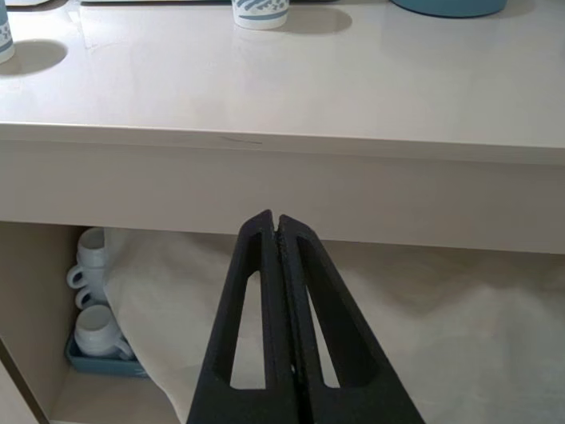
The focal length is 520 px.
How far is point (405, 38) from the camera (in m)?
0.472
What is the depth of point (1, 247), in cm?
58.9
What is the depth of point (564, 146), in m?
0.345
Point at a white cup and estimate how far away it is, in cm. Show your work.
Location: (100, 340)
Opposite edges: (84, 309), (109, 357)
Size in pixels = sqrt((109 - 84)**2 + (357 - 309)**2) = 54 px
Real size ~ 7.9 cm
Distance = focal length * real size / size in pixels = 520 * 7.9 / 54 = 76.1 cm
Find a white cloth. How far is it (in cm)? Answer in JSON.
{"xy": [505, 328], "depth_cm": 62.5}
